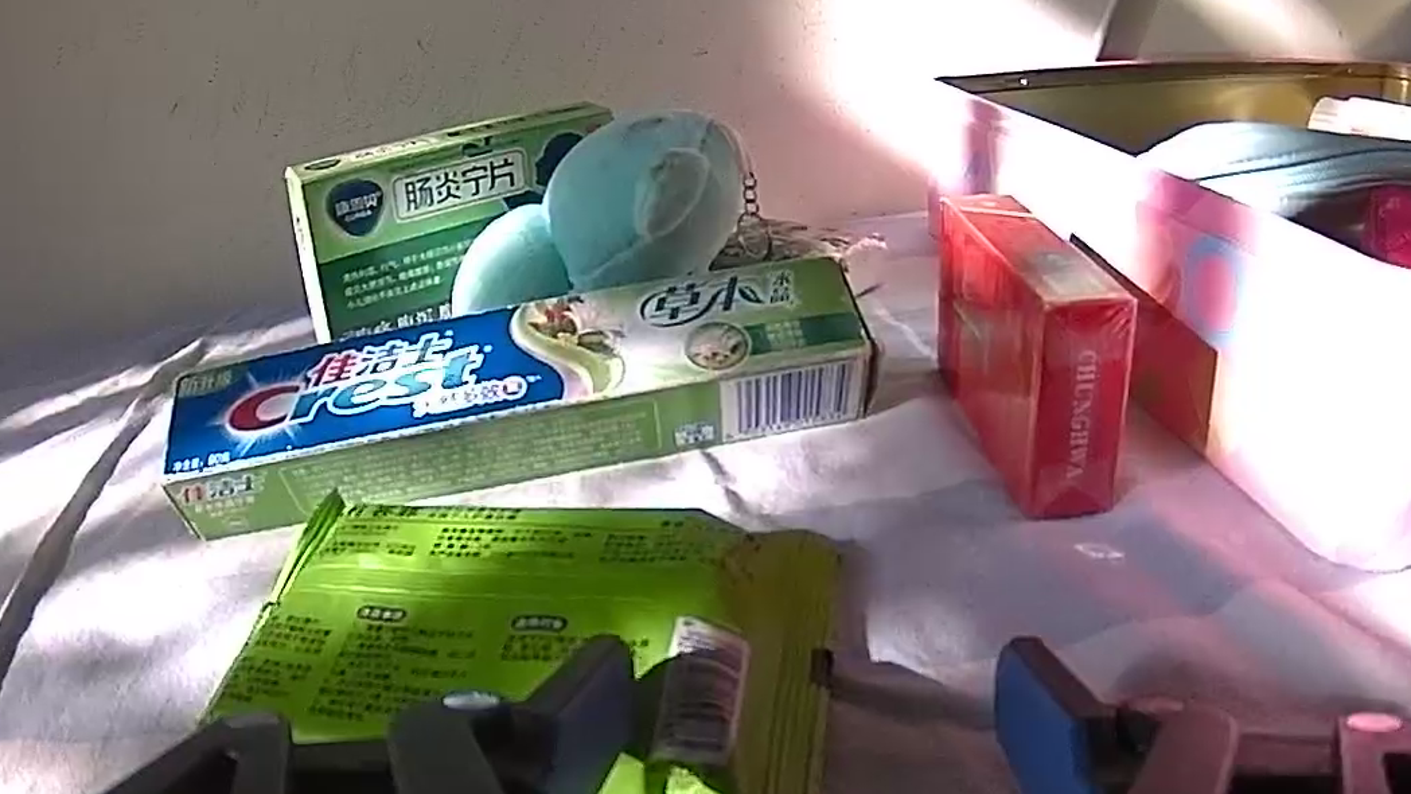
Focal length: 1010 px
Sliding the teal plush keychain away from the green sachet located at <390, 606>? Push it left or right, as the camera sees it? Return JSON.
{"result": "right"}
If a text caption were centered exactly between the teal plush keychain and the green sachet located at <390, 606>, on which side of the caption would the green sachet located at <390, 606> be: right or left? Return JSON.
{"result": "left"}
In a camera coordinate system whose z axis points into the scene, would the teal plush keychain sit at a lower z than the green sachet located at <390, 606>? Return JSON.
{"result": "no"}
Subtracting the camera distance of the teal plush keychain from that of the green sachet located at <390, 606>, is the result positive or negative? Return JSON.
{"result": "negative"}
